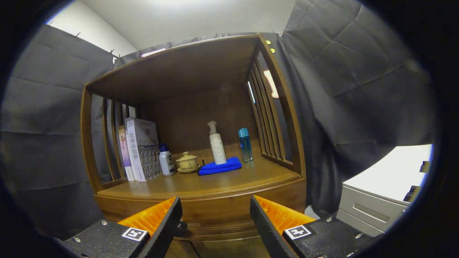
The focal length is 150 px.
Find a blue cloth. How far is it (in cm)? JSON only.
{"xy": [233, 164], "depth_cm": 46.1}
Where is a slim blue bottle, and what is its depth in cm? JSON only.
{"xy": [243, 132], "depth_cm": 53.0}
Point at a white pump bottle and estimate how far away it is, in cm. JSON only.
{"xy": [217, 146], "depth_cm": 54.8}
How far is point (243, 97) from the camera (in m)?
0.641
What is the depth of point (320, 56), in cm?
75.6
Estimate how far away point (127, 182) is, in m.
0.459
